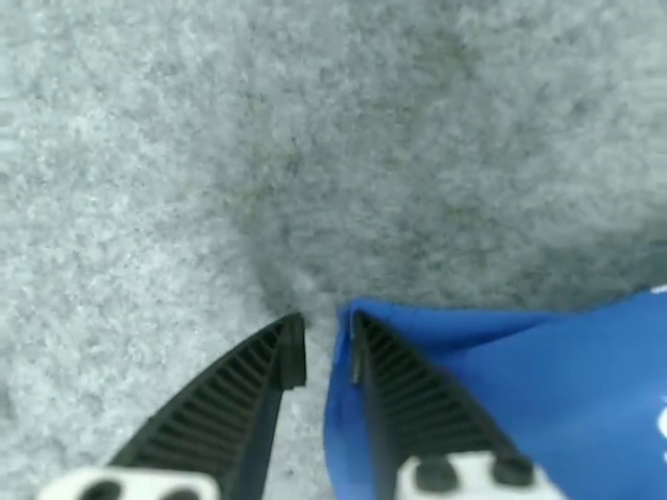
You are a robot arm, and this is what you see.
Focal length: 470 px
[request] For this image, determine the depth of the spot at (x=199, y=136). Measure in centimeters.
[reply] I'd estimate 11.7 centimeters.
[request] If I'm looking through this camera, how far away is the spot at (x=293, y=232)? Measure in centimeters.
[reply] Close to 12.2 centimeters.
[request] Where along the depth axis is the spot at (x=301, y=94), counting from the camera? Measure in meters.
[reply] It's roughly 0.114 meters from the lens.
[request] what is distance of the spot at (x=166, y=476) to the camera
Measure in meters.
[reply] Approximately 0.074 meters.
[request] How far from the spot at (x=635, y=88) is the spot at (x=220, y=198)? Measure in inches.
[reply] I get 4.1 inches.
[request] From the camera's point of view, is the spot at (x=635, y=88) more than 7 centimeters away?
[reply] yep
